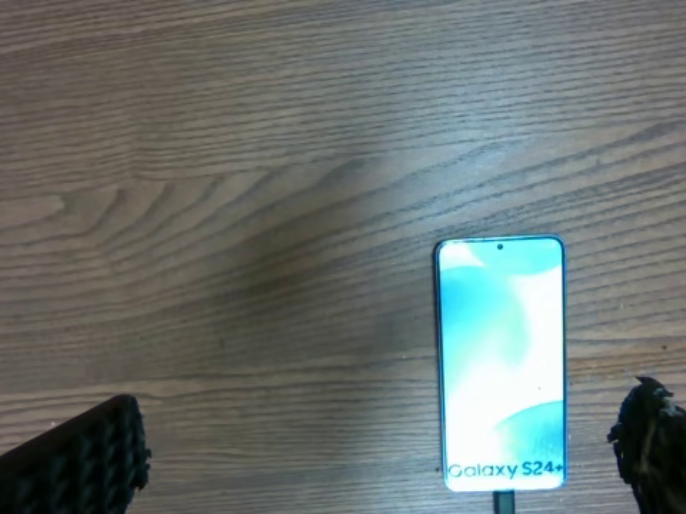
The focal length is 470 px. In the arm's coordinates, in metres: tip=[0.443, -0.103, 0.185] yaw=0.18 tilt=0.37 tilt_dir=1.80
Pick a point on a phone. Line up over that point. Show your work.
Phone: pixel (500, 273)
Going straight down, the gripper lands at: (374, 288)
Offset right in the image ≈ 0.073 m
Offset up in the image ≈ 0.011 m
Image right, in the arm's axes = (cos(yaw), sin(yaw)) = (cos(0.18), sin(0.18)) = (0.984, 0.179)
Image up, in the arm's axes = (-sin(yaw), cos(yaw)) = (-0.179, 0.984)
Move = offset right × image right + offset up × image up = 0.073 × (0.984, 0.179) + 0.011 × (-0.179, 0.984) = (0.070, 0.024) m
Target = tip + move = (0.443, -0.103) + (0.070, 0.024) = (0.513, -0.079) m
Length of the move = √(0.070² + 0.024²) = 0.074 m
Lined up already (within 0.02 m)? 0.074 ≥ 0.02, so no
